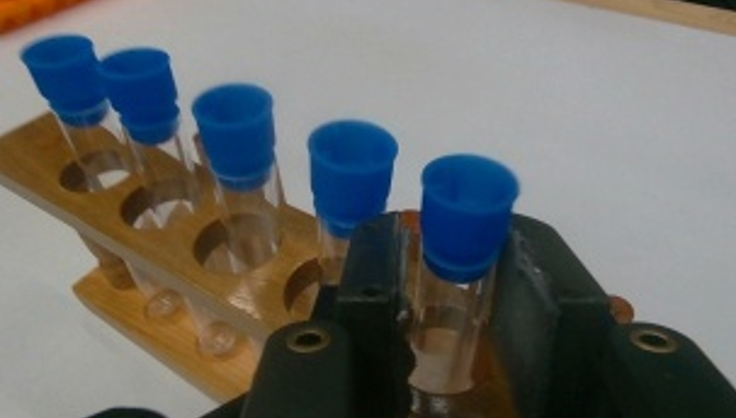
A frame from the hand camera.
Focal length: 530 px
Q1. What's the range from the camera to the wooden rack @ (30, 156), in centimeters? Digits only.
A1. 17.3

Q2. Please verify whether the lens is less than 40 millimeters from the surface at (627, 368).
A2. no

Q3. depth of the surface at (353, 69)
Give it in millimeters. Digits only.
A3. 374

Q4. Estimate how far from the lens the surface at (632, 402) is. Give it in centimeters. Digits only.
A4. 5.8

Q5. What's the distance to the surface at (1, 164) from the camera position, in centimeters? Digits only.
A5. 17.2

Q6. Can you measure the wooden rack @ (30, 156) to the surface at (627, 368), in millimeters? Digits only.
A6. 181

